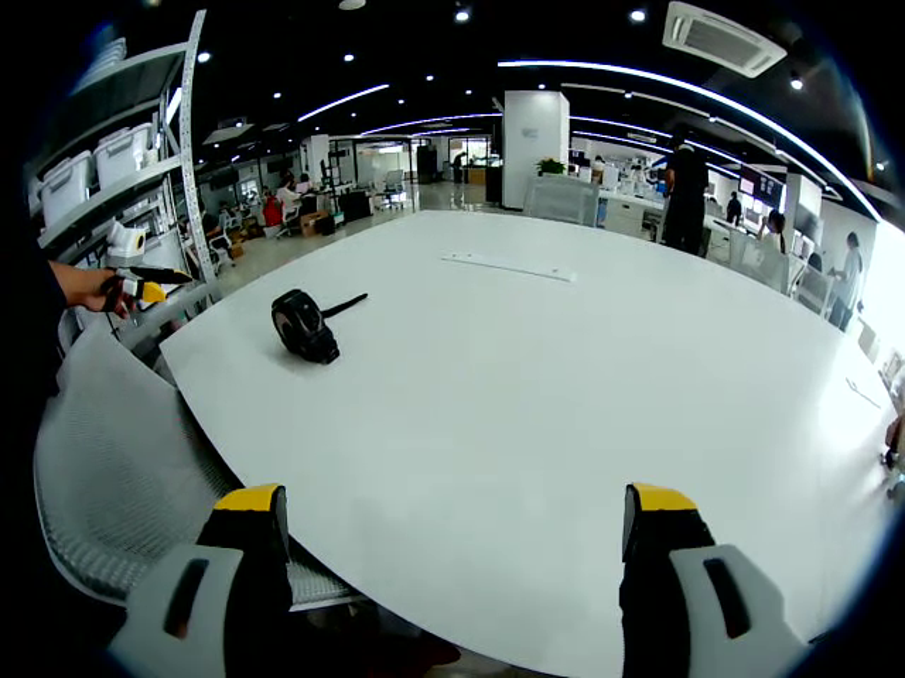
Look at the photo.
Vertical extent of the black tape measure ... 8.4 centimetres
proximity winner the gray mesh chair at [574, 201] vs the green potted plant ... the gray mesh chair
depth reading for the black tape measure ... 32.8 centimetres
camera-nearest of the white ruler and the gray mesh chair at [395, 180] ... the white ruler
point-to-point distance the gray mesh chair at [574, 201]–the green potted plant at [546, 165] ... 207.5 centimetres
